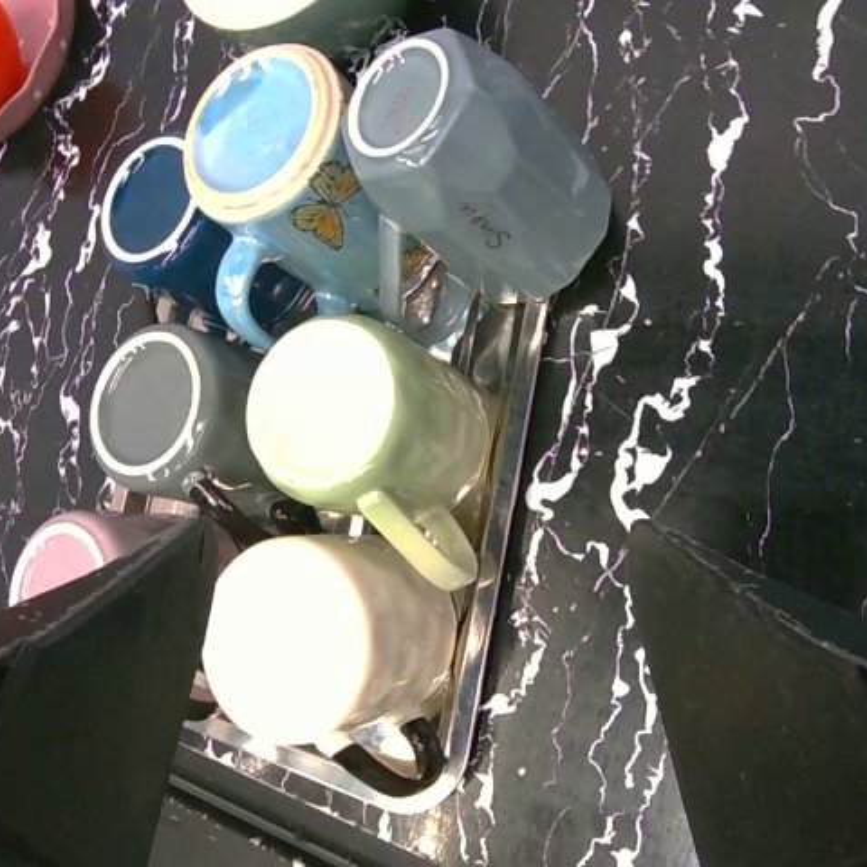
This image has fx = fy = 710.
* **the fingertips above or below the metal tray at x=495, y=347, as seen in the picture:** below
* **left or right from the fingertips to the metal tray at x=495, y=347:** right
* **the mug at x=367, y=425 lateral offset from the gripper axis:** left 2.2 cm
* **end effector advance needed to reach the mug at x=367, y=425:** 10.3 cm
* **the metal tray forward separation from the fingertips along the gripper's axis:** 18.6 cm
